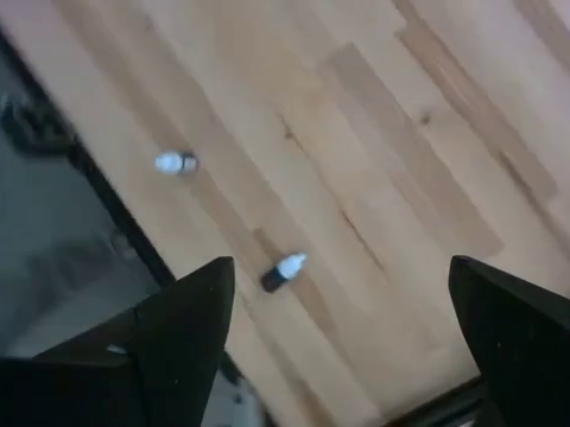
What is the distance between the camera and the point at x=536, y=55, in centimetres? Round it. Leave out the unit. 28
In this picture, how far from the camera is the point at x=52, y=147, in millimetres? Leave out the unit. 387
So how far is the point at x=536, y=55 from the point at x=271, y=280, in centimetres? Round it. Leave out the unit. 29
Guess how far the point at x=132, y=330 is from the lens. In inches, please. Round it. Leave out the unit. 3
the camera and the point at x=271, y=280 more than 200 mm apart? yes
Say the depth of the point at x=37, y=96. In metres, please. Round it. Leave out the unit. 0.43
